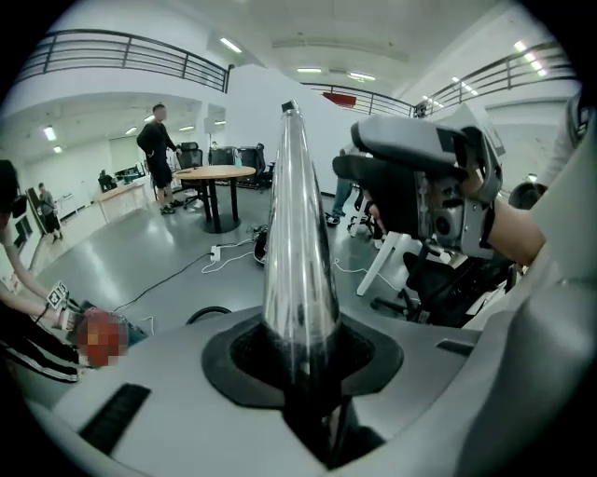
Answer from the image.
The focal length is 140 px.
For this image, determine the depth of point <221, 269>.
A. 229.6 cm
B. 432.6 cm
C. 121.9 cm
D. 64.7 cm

C

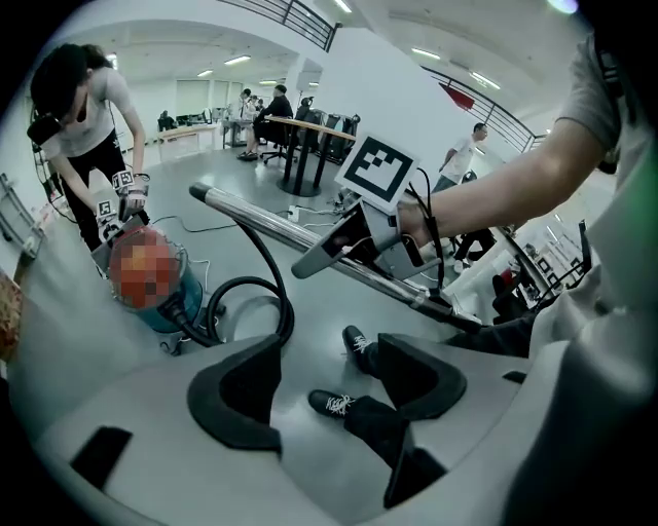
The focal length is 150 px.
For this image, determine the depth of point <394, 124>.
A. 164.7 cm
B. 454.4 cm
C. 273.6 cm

C

